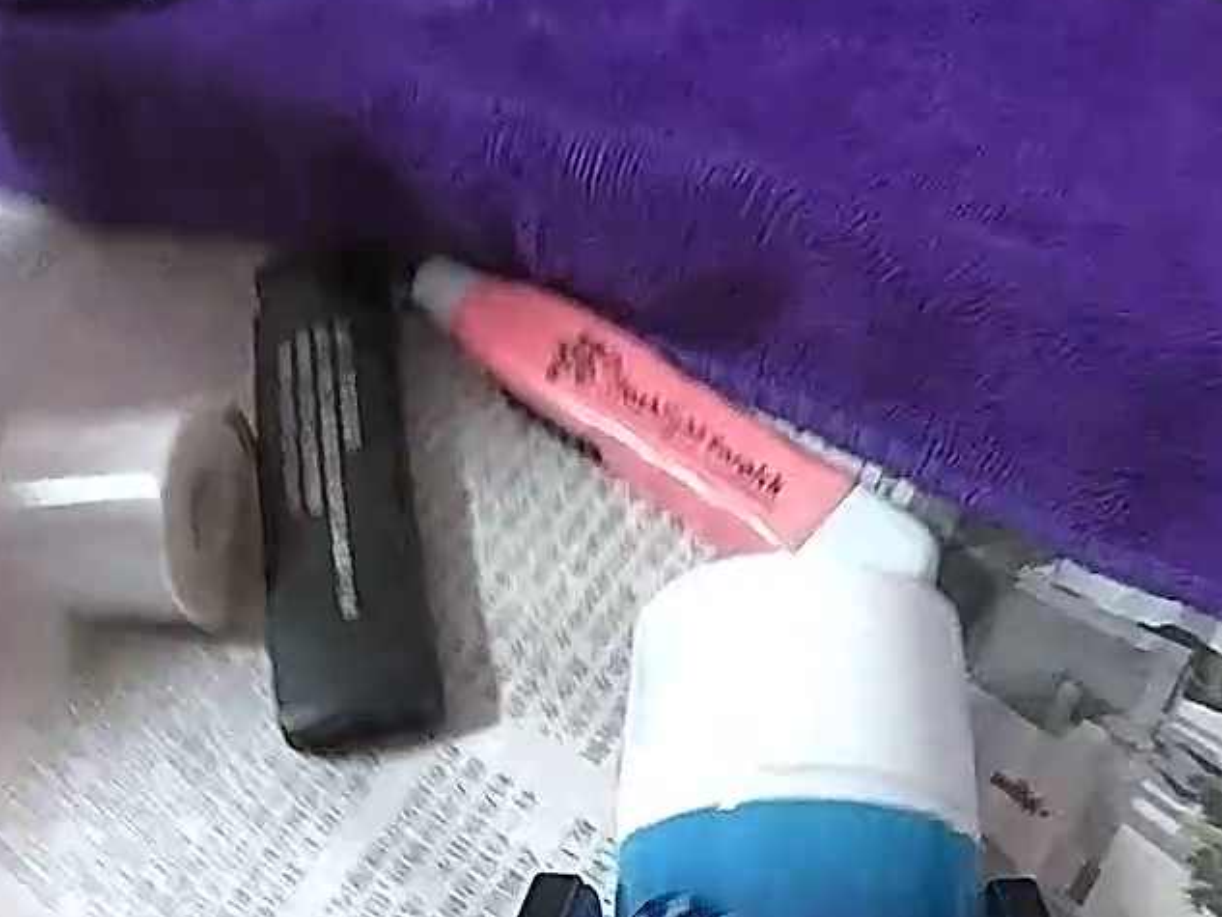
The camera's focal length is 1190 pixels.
> Which way across the photo must the white roll at (x=114, y=512) be dragged so that it reaches the black tube at (x=340, y=502)? Answer right or left.
Right.
> In the wrist camera's frame, what's the left/right, up/down and forward/back translation from the pink tube at (x=655, y=416) to the white roll at (x=114, y=512)? (in metres)
0.066 m left, 0.013 m down and 0.022 m back.
> Is the pink tube at (x=655, y=416) narrow enough to fit in the gripper, which opens to 0.03 m?
Yes.
